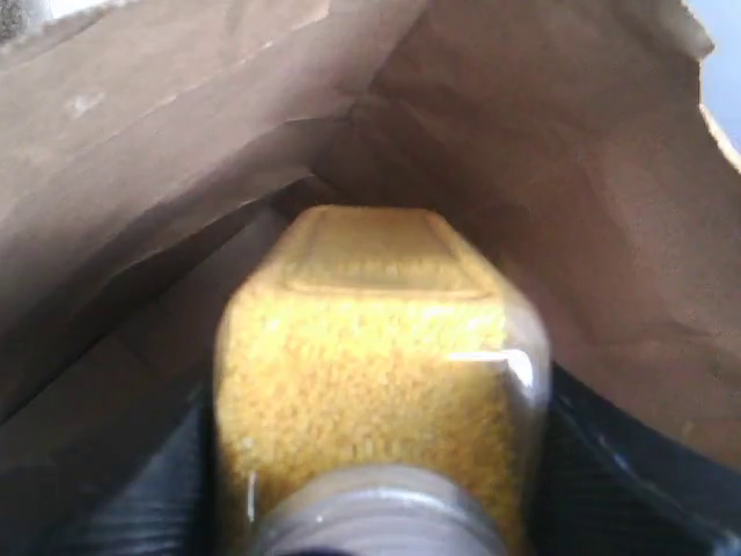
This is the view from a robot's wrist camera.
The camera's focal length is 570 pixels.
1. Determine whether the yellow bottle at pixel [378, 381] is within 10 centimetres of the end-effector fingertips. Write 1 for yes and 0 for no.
1
